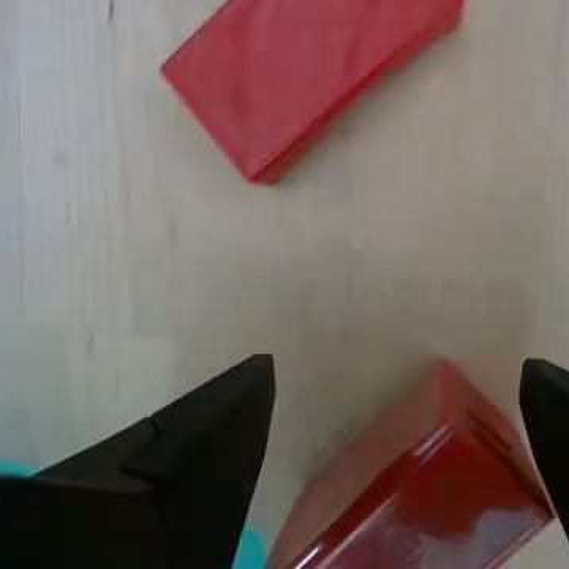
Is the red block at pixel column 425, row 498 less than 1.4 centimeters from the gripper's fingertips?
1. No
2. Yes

1. No

